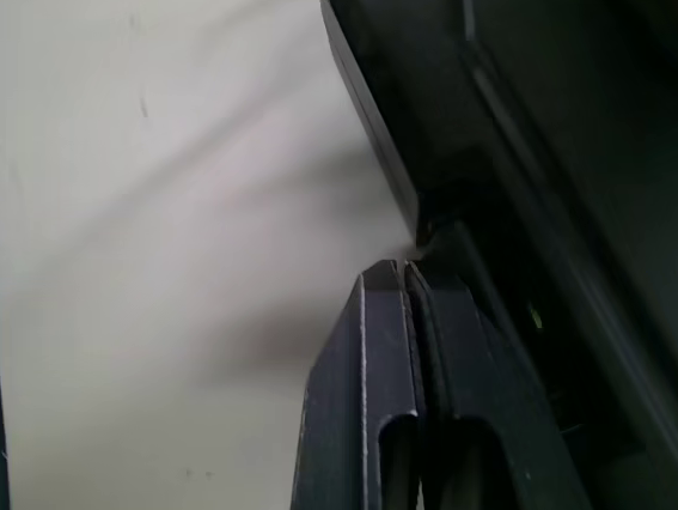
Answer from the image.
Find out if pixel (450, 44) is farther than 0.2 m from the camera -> no
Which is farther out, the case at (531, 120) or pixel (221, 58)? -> Pixel (221, 58) is deeper.
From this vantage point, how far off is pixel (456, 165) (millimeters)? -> Around 84 mm.
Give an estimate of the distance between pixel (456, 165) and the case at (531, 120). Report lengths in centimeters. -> roughly 1.5 cm
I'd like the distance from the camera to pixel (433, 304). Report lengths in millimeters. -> The camera is 75 mm from pixel (433, 304).
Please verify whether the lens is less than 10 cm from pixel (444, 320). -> yes
